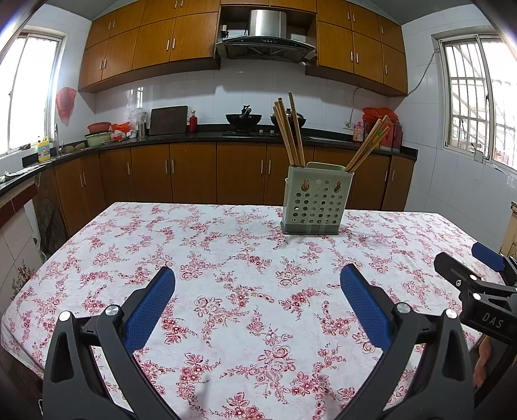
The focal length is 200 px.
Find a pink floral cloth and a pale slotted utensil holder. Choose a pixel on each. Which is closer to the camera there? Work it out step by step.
Pink floral cloth: pixel (259, 333), depth ≈ 19.4 cm
Pale slotted utensil holder: pixel (315, 210), depth ≈ 38.7 cm
Compare the depths: 19.4 < 38.7
Closer: pink floral cloth
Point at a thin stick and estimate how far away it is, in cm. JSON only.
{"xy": [300, 152], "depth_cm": 33.0}
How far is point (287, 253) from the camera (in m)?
0.342
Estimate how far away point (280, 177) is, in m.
1.530
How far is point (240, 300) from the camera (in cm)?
23.9
